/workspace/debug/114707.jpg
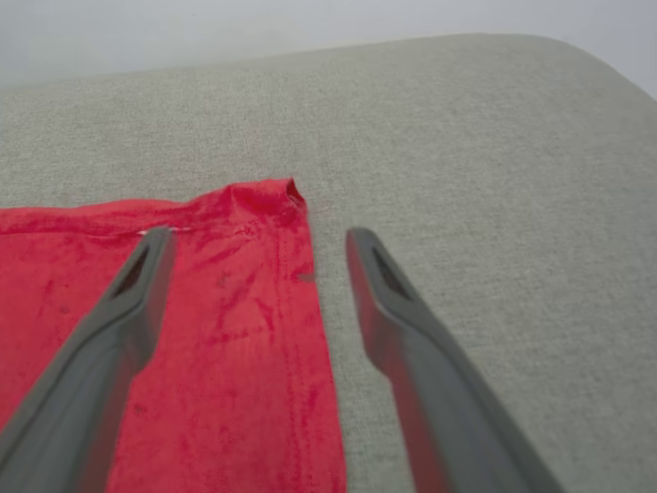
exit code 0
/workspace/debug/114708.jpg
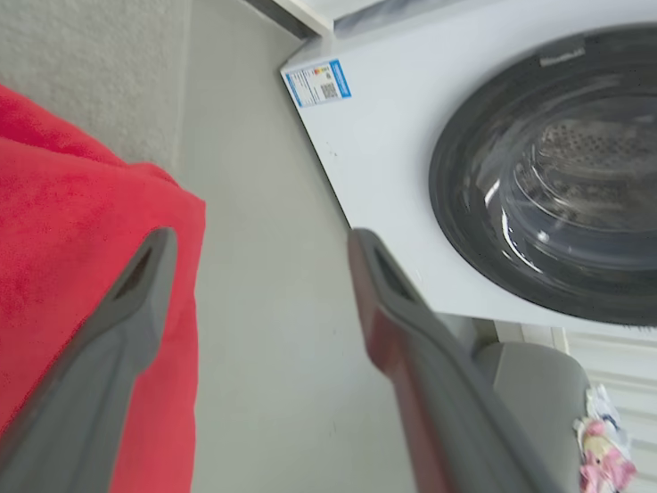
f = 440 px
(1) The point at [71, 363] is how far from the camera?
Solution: 63 mm
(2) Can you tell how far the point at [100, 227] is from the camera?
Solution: 146 mm
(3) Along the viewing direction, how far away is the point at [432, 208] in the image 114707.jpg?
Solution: 236 mm
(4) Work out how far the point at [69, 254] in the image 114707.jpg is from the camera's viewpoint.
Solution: 199 mm
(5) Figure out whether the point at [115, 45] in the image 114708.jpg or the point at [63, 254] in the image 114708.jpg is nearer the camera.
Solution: the point at [63, 254] in the image 114708.jpg
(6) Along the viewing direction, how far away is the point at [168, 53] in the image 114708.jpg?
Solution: 200 mm
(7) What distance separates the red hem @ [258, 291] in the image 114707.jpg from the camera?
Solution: 192 mm
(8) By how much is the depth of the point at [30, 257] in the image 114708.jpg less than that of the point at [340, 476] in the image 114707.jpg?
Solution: 25 mm
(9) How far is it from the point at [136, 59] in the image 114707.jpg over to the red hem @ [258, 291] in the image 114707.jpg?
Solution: 473 mm
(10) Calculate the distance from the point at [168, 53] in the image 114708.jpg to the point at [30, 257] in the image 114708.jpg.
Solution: 124 mm
